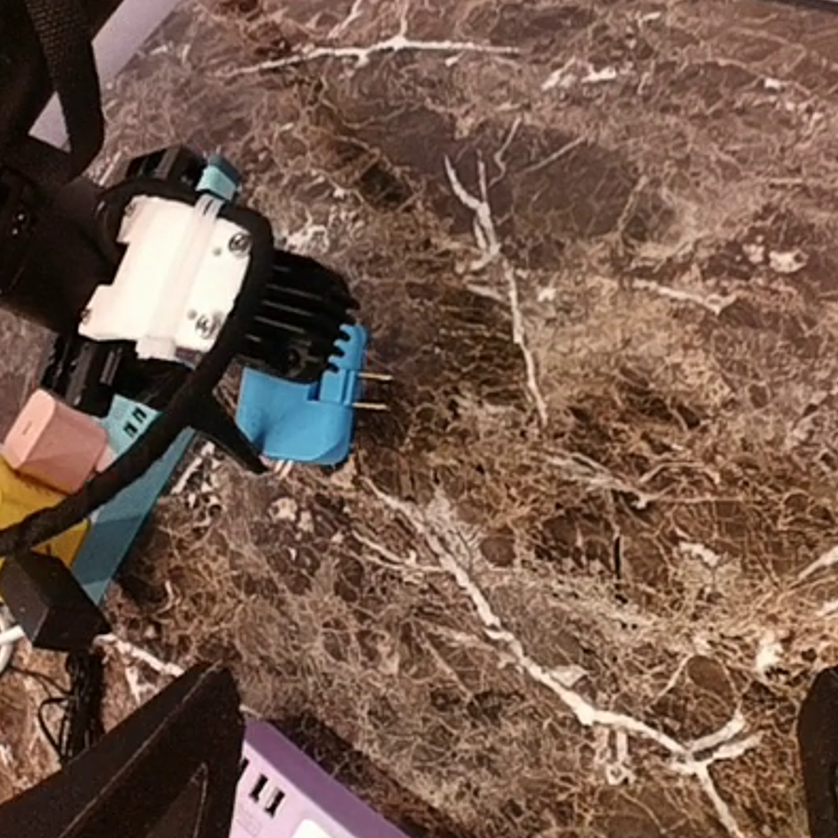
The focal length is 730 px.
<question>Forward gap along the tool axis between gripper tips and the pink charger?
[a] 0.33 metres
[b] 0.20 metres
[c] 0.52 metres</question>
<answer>[b]</answer>
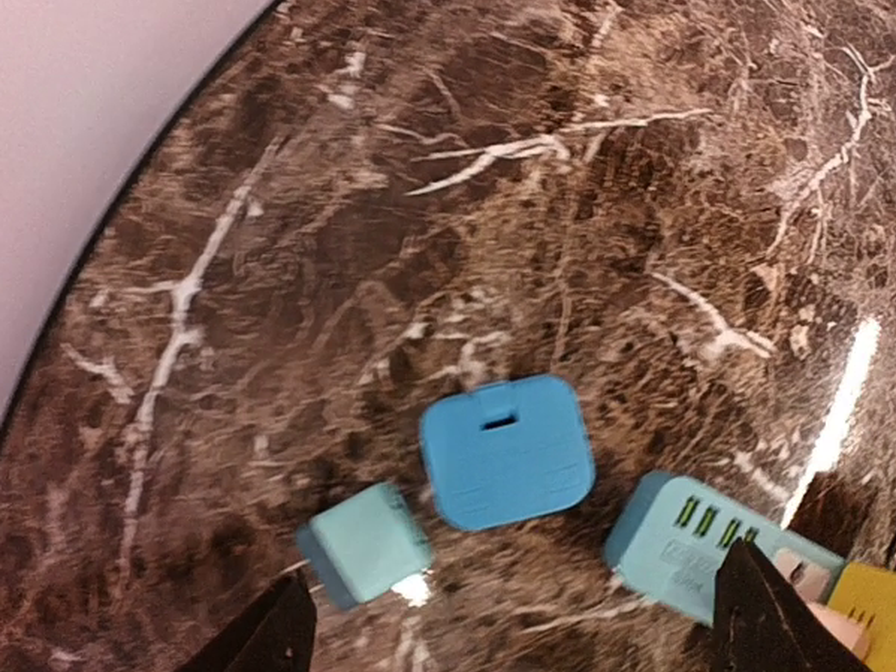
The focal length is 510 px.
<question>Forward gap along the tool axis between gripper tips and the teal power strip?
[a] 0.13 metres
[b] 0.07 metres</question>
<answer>[b]</answer>
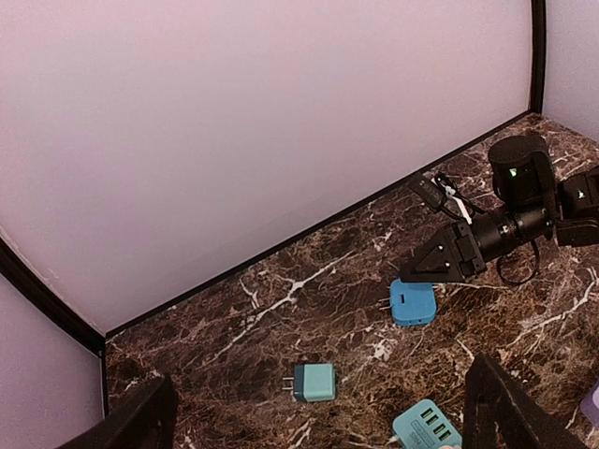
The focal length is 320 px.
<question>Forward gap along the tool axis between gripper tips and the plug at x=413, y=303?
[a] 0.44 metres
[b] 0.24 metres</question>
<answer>[b]</answer>
